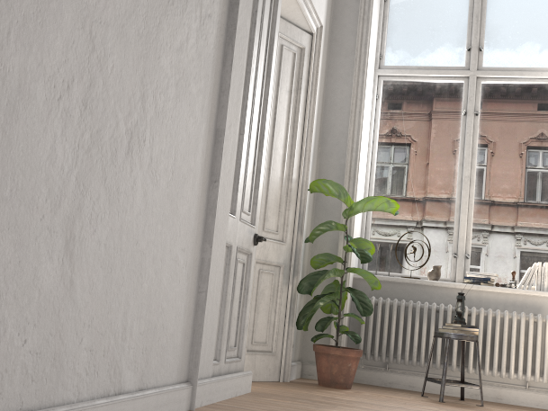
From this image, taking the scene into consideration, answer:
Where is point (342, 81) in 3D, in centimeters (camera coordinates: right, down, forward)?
(61, -112, 723)

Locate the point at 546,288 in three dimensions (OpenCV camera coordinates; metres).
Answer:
(2.24, 0.68, 6.85)

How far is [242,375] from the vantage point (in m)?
4.99

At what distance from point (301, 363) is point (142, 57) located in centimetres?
423

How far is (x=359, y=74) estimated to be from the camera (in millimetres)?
7198

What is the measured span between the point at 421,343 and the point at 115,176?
4407mm

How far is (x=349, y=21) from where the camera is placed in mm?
7295

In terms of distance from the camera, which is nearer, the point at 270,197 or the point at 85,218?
the point at 85,218

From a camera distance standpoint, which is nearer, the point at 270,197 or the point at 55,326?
the point at 55,326

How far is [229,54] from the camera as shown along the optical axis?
4.28m

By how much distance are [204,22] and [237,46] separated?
58 centimetres

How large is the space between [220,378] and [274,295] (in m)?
1.73

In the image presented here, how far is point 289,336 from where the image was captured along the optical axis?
20.8ft

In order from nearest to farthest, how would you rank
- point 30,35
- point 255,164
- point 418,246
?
point 30,35 < point 255,164 < point 418,246

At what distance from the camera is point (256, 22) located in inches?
194

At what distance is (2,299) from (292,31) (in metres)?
4.48

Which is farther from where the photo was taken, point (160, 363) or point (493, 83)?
point (493, 83)

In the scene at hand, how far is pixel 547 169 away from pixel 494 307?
132 centimetres

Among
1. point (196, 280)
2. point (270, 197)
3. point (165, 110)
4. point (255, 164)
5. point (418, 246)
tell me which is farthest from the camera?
point (418, 246)

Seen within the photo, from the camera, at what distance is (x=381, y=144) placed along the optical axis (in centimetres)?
759

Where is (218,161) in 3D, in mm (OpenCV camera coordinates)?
(-295, -233, 4202)

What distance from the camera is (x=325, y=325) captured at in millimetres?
6333

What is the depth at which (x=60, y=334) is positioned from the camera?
8.85ft
